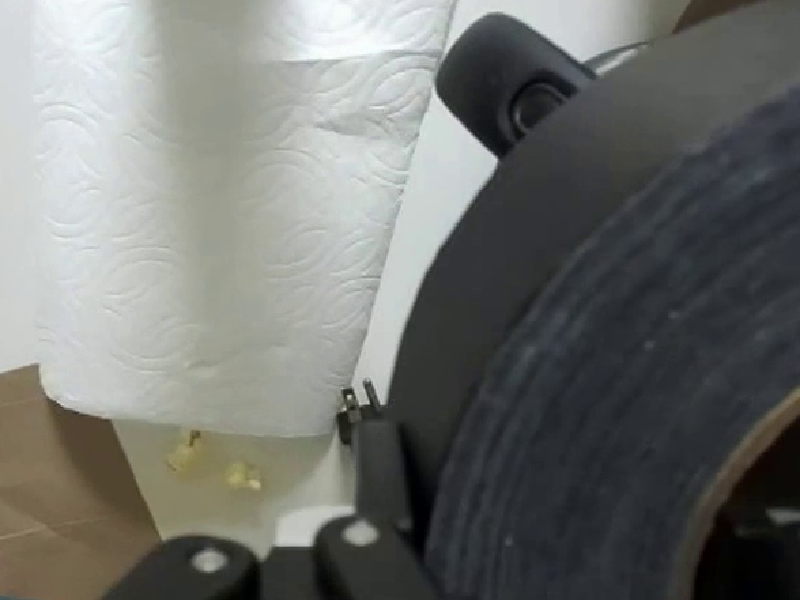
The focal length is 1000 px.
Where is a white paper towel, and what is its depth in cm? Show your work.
Location: (241, 19)
Opposite edges: (37, 160), (408, 160)
Span in pixels = 408 - 37 = 371 px
True span: about 17.1 cm
Depth = focal length * true span / span in pixels = 1000 * 17.1 / 371 = 46.1 cm
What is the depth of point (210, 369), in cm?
47.9
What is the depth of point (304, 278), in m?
0.475
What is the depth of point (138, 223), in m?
0.455
